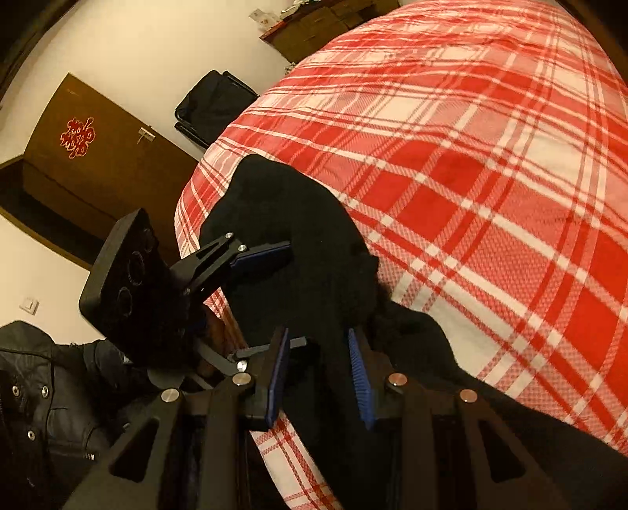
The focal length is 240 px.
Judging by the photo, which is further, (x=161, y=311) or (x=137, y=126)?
(x=137, y=126)

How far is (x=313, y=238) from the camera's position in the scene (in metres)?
0.184

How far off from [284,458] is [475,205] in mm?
247

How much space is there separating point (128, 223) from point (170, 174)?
2.169 m

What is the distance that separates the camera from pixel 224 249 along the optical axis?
208mm

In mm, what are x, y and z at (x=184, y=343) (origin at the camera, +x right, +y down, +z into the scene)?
(-99, 56, 156)

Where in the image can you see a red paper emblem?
(79, 139)

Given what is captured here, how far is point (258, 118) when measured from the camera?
389 millimetres

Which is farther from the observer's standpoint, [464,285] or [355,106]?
[355,106]

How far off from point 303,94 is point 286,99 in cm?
4.7

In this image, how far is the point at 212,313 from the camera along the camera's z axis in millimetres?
224

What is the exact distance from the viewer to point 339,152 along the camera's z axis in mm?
223

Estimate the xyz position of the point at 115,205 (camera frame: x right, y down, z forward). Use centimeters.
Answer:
(-182.2, -58.0, 156.2)

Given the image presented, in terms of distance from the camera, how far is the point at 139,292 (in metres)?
0.143

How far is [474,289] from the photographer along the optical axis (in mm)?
117

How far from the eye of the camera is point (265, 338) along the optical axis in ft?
0.602

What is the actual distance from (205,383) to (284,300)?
0.086 meters

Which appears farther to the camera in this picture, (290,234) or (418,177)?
(290,234)
